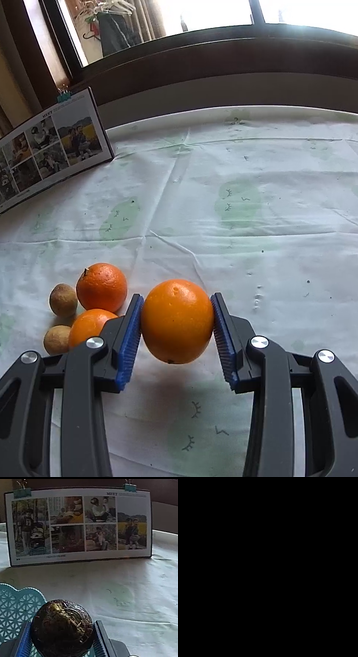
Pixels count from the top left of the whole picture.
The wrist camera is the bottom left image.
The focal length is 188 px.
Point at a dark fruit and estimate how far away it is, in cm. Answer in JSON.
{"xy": [62, 630], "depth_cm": 10.2}
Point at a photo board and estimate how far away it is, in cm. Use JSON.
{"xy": [80, 526], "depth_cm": 34.1}
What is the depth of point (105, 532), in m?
0.348
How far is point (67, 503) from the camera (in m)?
0.327
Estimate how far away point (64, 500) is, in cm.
32.5
